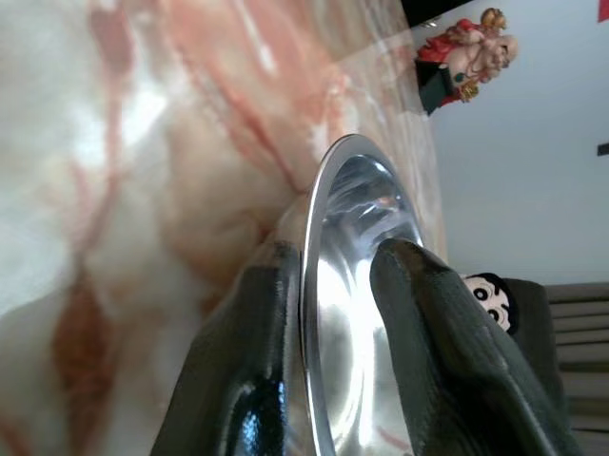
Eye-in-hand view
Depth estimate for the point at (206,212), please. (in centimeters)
13.7 cm
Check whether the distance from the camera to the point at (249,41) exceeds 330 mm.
no
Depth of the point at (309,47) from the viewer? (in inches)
10.1 in
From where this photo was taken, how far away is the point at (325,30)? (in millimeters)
294 mm
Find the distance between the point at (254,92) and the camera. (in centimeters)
17.9 cm
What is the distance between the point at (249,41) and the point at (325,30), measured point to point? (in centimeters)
13.3 cm
